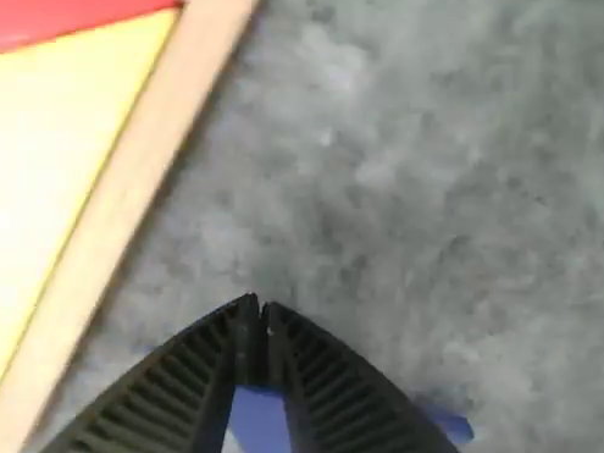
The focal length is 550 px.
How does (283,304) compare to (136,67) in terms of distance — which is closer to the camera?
(136,67)

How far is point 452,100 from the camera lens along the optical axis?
0.112 metres

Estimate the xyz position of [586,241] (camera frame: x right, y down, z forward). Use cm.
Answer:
(6.2, 0.3, 12.4)

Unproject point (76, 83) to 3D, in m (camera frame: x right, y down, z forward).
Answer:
(-0.041, -0.026, 0.099)

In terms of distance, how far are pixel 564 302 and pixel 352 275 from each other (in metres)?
0.049

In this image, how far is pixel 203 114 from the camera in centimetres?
11.3

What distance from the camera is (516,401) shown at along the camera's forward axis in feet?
0.453

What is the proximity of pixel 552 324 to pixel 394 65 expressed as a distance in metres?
0.070

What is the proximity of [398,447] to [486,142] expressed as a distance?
6.4cm

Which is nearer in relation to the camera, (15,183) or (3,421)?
(15,183)

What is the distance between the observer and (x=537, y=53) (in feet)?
0.360

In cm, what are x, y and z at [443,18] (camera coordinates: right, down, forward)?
(2.7, -4.0, 10.7)

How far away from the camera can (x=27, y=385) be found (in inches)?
4.87

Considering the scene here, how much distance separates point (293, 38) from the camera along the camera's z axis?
0.351 feet

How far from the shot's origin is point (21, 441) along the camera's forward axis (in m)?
0.129

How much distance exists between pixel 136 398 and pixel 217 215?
4.3 cm

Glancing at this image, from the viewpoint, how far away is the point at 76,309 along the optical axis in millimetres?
117

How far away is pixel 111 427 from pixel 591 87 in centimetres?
10.9

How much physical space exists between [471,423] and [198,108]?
0.101 m

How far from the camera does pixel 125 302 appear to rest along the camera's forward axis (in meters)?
0.129
